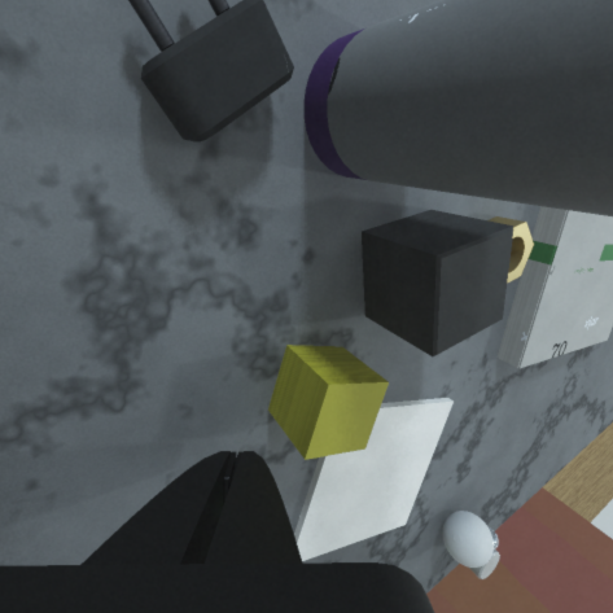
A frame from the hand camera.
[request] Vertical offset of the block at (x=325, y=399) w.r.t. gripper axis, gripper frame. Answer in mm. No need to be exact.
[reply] up: 30
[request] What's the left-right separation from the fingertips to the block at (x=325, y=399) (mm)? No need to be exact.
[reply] right: 34
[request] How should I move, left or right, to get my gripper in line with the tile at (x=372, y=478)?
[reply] right
